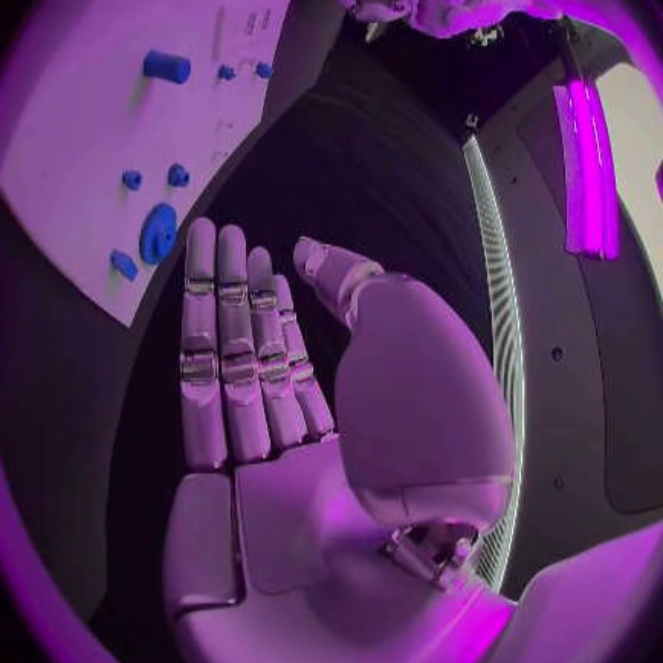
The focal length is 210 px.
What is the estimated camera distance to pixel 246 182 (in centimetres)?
70.0

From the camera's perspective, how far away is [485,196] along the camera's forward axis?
144.8cm

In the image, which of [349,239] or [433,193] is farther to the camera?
[433,193]

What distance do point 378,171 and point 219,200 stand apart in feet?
2.715

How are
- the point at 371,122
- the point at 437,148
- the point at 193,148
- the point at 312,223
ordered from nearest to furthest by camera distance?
the point at 193,148 < the point at 312,223 < the point at 371,122 < the point at 437,148

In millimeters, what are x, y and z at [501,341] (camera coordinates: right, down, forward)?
(1231, 72, 1193)

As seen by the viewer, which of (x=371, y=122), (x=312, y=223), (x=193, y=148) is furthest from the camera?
(x=371, y=122)

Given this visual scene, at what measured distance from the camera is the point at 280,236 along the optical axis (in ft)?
2.406

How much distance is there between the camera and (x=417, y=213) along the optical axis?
1080 mm

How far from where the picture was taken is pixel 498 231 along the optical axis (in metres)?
1.320

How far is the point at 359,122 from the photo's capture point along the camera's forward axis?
0.998 m

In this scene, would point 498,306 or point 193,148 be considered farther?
point 498,306

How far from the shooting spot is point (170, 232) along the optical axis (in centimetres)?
18.9

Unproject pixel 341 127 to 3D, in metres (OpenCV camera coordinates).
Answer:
(0.048, -0.909, 0.933)

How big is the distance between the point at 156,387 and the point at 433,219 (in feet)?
4.785

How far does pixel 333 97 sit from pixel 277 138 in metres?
0.546

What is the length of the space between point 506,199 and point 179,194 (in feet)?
7.225

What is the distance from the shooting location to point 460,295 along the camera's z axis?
1152 mm

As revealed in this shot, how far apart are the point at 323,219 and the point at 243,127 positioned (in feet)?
1.867

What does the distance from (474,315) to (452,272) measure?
29.4cm

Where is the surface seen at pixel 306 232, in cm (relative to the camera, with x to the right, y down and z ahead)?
(-10.1, -31.1, 77.8)

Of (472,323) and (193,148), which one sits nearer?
(193,148)

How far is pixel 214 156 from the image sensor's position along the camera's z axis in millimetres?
236
